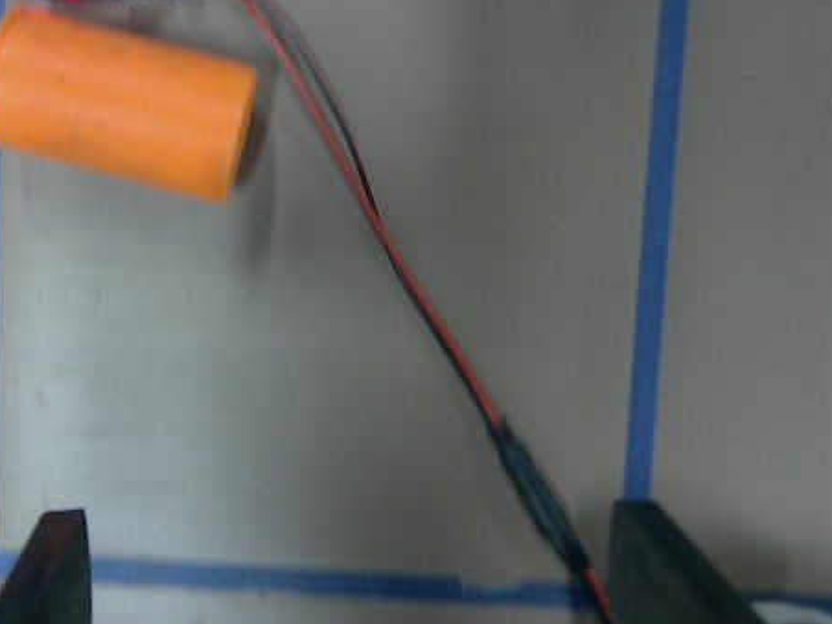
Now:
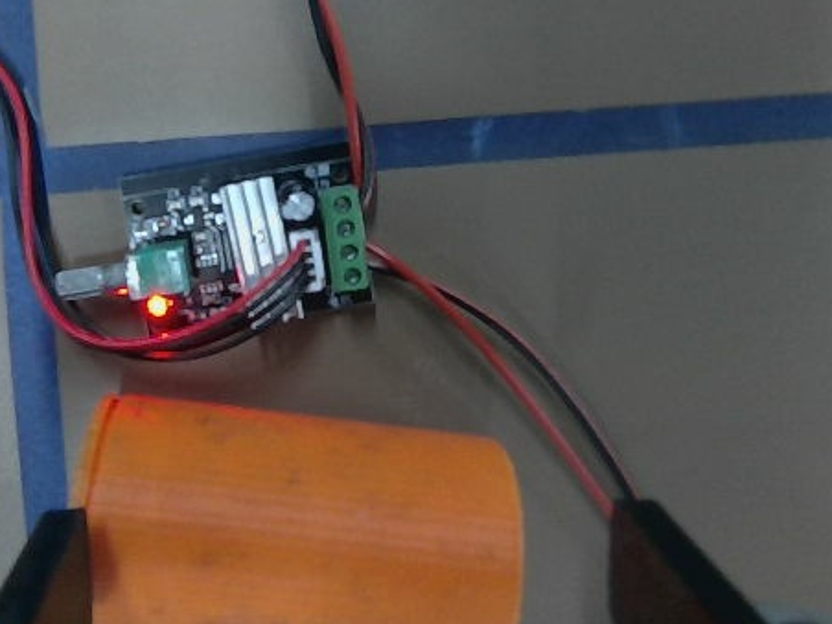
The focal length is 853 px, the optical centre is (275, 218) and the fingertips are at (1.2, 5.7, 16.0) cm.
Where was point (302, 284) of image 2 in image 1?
out of view
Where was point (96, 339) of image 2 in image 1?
out of view
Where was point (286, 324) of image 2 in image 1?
[148, 3]
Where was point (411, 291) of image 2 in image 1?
out of view
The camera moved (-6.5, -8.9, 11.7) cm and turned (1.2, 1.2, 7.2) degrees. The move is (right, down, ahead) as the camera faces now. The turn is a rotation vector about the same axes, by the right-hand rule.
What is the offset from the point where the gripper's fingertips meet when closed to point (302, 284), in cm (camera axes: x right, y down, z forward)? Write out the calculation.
Same point in image 1: out of view, so can't triangulate
Estimated depth ≈ 17.6 cm
Right of the camera = (x - centre x) · depth / focal length = (302 - 275) · 17.6 / 853 = 0.6 cm
Down from the camera = (y - centre y) · depth / focal length = (284 - 218) · 17.6 / 853 = 1.4 cm
From the fingertips = (right, down, depth) - fingertips = (0.6, 1.4, 17.6) - (1.2, 5.7, 16.0) = (-0.6, -4.3, 1.6) cm
If I closed now, would that point be between the fingertips? no
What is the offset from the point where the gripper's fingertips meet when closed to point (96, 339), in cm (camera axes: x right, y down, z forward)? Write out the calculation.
Same point in image 1: out of view, so can't triangulate
Estimated depth ≈ 17.2 cm
Right of the camera = (x - centre x) · depth / focal length = (96 - 275) · 17.2 / 853 = -3.6 cm
Down from the camera = (y - centre y) · depth / focal length = (339 - 218) · 17.2 / 853 = 2.4 cm
From the fingertips = (right, down, depth) - fingertips = (-3.6, 2.4, 17.2) - (1.2, 5.7, 16.0) = (-4.8, -3.3, 1.2) cm
If I closed now, would that point be between the fingertips? no
